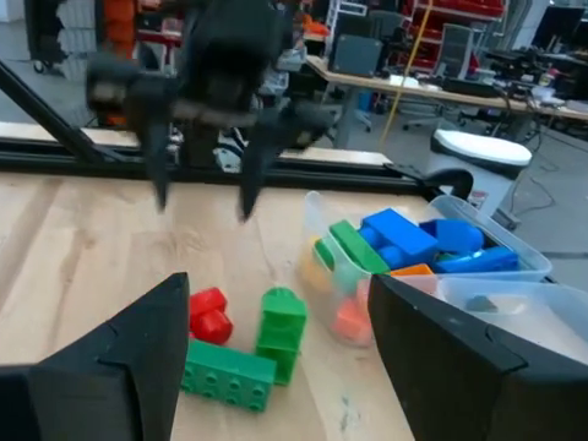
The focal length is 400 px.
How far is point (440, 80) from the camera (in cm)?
229.3
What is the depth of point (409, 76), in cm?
221.9
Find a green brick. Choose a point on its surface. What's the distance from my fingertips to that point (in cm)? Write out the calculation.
Where the fingertips would meet: at (285, 290), depth ≈ 10.9 cm
Green brick: at (228, 375), depth ≈ 25.9 cm
Forward = object depth − fingertip depth = 25.9 − 10.9 = 15.0 cm
Right of the fingertips ≈ -2.2 cm
Down from the fingertips ≈ 8.1 cm
Total distance = √(forward² + right² + down²) = √(15.0² + (-2.2)² + 8.1²) = 17.2 cm
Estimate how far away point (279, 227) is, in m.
0.485
